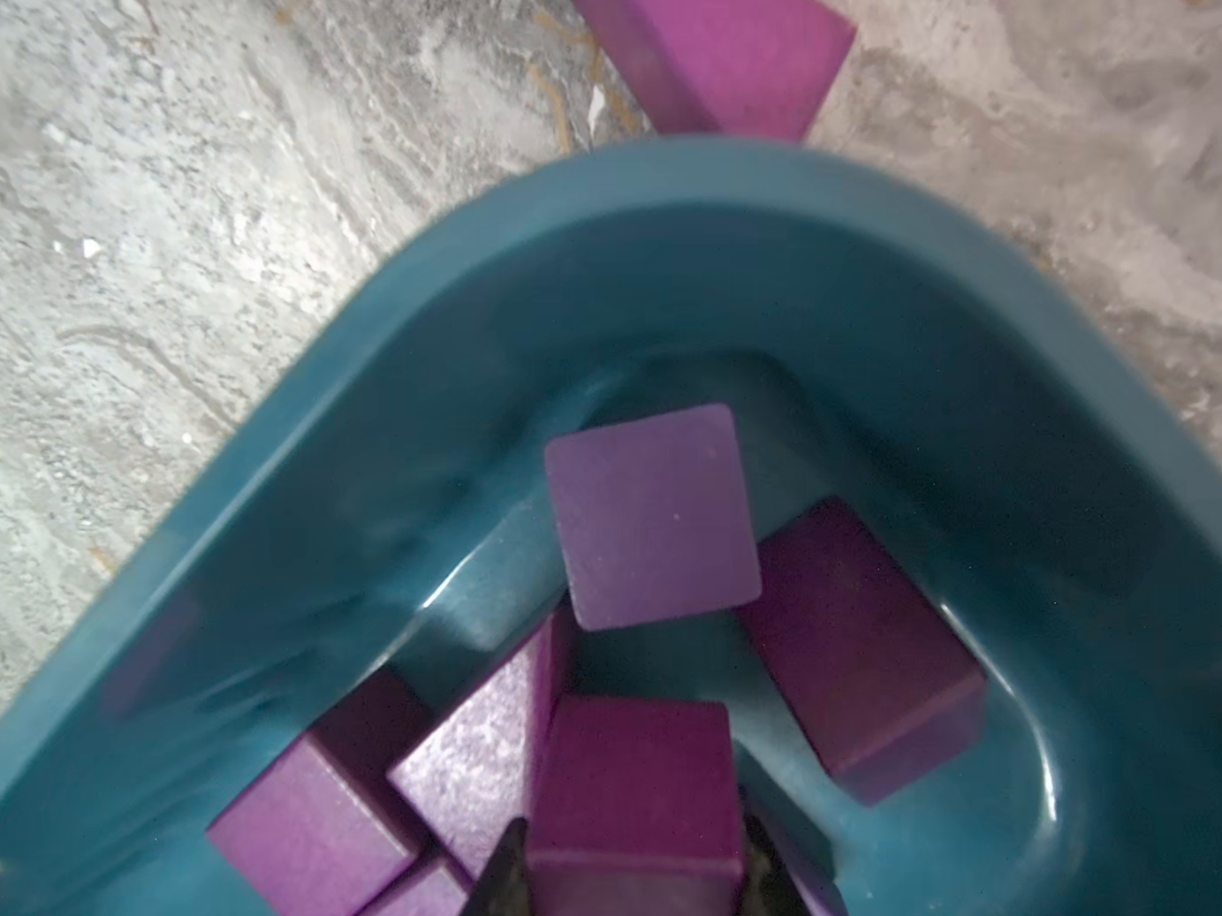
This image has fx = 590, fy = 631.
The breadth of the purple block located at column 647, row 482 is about 3.0 cm.
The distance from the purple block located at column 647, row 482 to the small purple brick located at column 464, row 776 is 5.5 cm.
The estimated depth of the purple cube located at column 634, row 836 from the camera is 7.9 cm.
